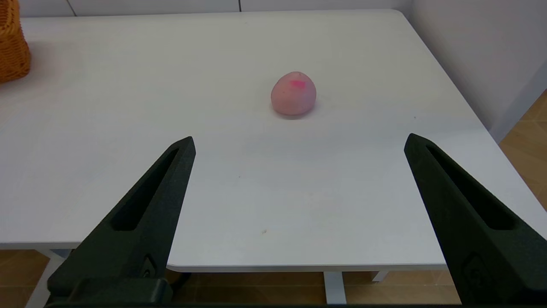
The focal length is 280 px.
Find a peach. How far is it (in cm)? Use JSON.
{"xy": [293, 93], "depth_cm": 36.0}
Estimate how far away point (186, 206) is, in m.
0.29
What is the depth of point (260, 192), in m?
0.30
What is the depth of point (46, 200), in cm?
30.2
